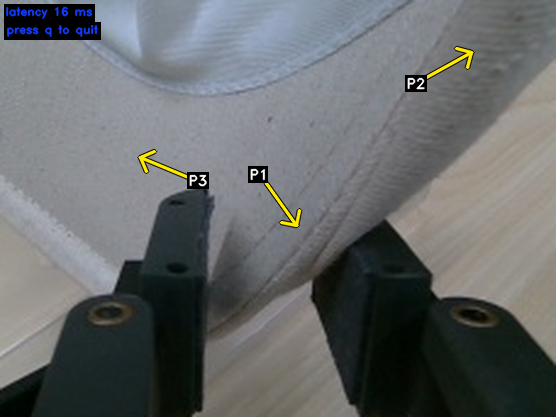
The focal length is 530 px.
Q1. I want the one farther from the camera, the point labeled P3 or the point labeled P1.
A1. I think the point labeled P3.

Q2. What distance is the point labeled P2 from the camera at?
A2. About 6.9cm.

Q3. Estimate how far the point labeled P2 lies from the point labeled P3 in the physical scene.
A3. Best guess: 9.7cm.

